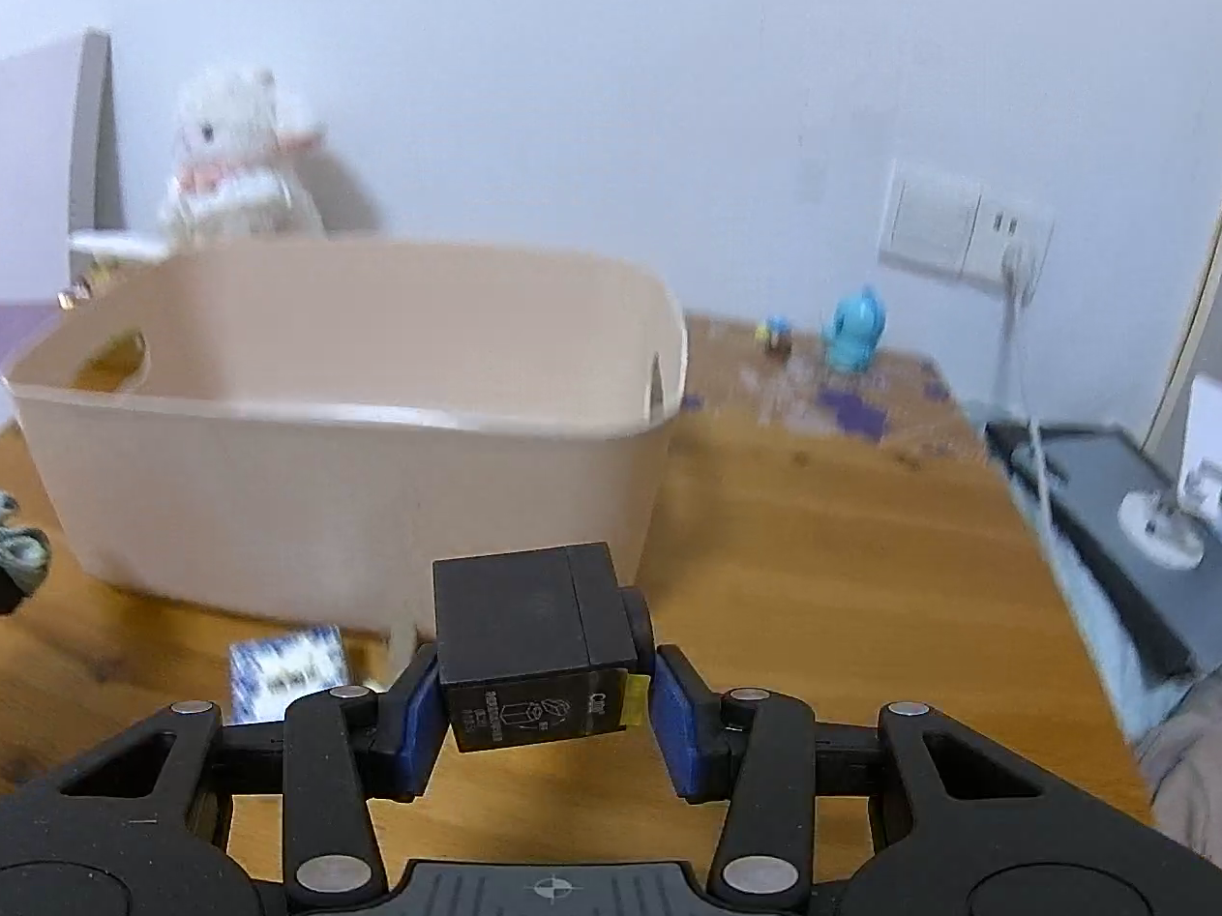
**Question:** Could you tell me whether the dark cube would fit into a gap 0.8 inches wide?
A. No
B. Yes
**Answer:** A

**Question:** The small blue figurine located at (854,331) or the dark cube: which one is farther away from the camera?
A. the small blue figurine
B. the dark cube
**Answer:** A

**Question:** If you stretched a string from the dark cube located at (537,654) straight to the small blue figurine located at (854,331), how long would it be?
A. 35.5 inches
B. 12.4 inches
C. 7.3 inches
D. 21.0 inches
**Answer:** D

